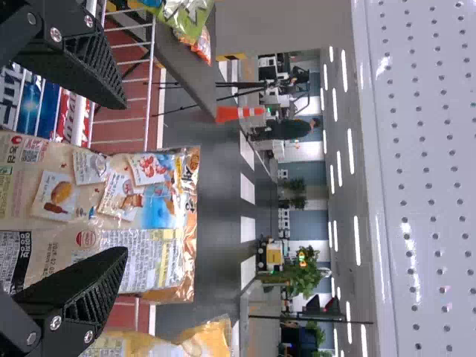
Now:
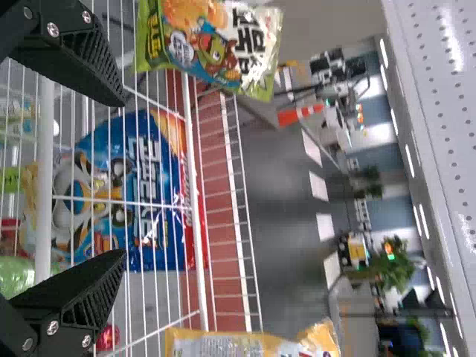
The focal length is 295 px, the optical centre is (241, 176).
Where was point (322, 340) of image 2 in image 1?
[212, 341]
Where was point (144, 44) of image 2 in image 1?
out of view
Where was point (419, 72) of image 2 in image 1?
[374, 30]
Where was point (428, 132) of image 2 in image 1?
[375, 99]
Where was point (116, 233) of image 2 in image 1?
out of view
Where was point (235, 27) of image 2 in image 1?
out of view
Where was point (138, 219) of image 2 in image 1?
out of view
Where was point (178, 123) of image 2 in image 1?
hidden
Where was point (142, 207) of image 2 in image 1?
out of view
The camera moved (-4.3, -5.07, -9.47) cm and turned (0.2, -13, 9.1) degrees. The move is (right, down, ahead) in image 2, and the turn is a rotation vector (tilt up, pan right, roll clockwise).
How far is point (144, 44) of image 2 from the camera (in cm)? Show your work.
In image 1: out of view, so can't triangulate
Depth ≈ 42.5 cm
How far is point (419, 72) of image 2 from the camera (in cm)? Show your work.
In image 1: (374, 30)
Lens distortion: small
Corrected for the turn = (374, 30) rotated by (-0.2, 13, -9.1) degrees = (435, -16)
Parallax in y = -16 − 72 = -88 px
Pixels from centre = -16 − 176 = -192 px
Depth = (focal length × move down − pixels from centre × move ahead) ÷ parallax = (295 × (-5.07) − (-192) × (-9.47)) ÷ (-88) = (-1495.65 − 1818.24) ÷ (-88) = -3313.89 ÷ (-88) = 37.7 cm
